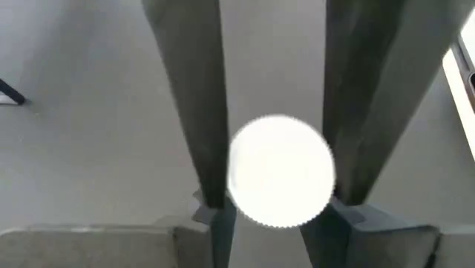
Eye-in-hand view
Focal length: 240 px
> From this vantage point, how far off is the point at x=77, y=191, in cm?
23.2 centimeters.
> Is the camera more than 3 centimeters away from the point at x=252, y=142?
Yes.
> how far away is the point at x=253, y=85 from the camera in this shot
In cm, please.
28.8 centimeters.
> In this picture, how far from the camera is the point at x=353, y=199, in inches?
2.5 inches.
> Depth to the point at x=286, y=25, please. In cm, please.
33.7 centimeters.
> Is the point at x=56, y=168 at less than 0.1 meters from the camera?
No.
